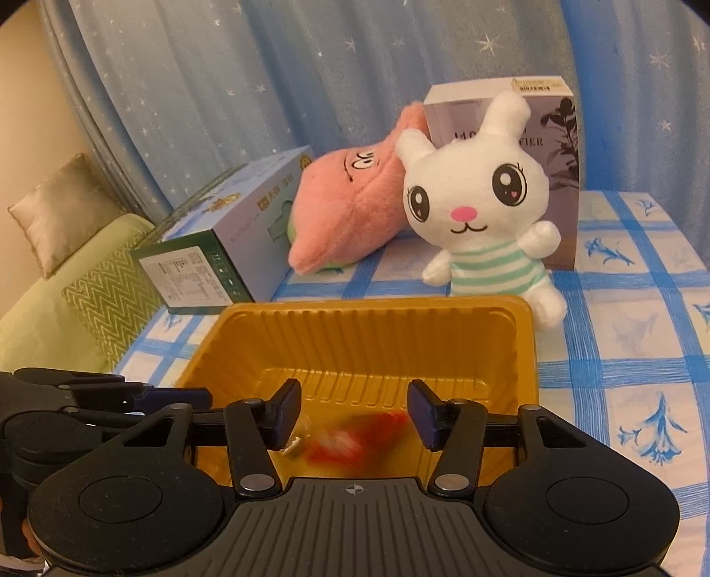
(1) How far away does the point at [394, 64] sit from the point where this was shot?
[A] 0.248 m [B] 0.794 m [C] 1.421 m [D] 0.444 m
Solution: D
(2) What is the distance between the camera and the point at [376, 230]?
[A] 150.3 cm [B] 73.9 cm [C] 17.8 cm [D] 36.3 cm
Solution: D
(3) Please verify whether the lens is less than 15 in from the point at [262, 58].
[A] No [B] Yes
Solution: A
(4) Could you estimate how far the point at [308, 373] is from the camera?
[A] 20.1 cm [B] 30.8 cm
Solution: B
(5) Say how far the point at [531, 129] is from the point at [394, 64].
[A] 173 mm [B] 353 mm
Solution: B
